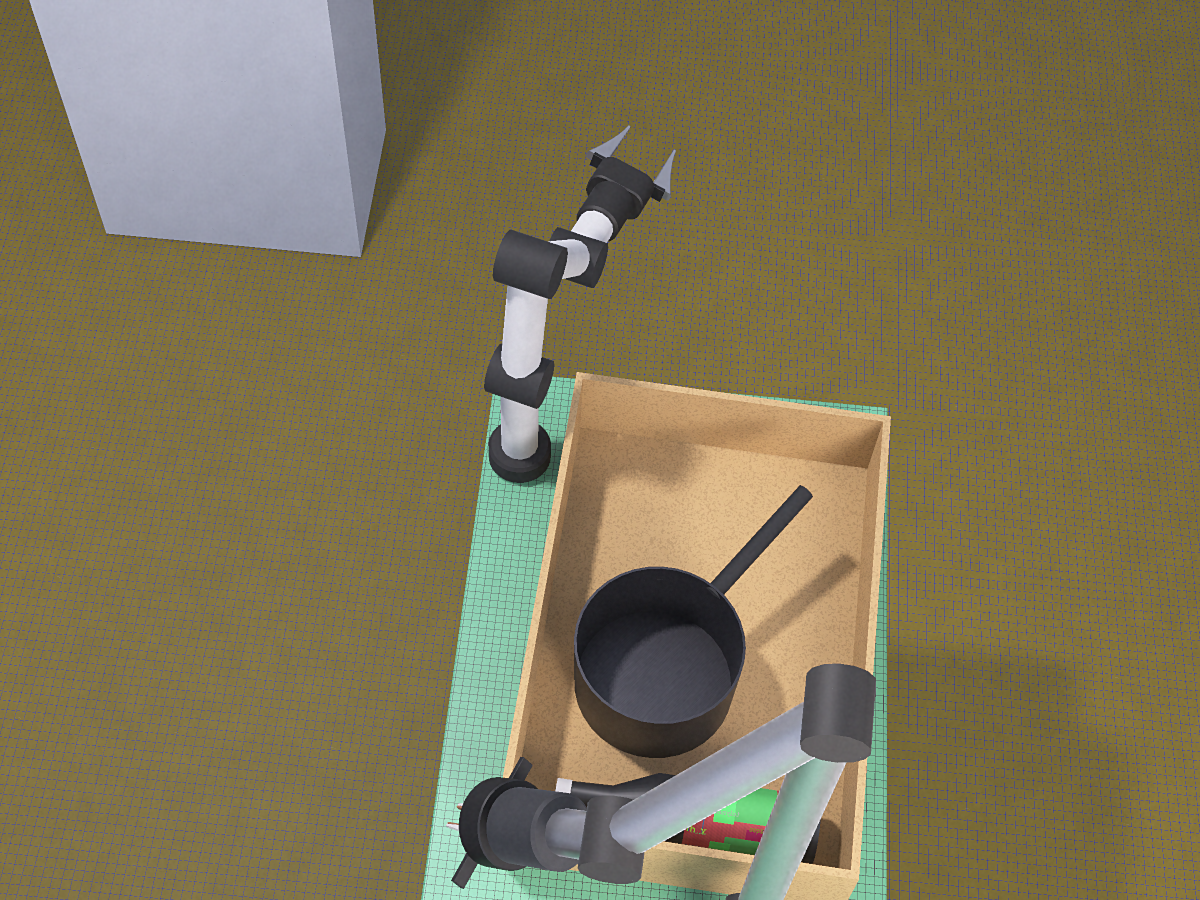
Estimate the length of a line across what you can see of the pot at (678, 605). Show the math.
Real size ≈ 16.7 cm
Edges: (611, 579), (743, 630)
Size in the image = sqrt((743 - 611)^2 + (630 - 579)^2) = 142 px
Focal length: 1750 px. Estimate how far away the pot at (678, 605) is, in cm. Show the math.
Depth = focal length * real size / size in the image = 1750 * 16.7 / 142 = 205.8 cm
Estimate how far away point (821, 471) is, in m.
2.290
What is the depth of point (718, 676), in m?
2.130
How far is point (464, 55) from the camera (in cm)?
369.5
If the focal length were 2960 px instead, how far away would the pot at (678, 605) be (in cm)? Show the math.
Depth = focal length * real size / size in the image = 2960 * 16.7 / 142 = 348.1 cm
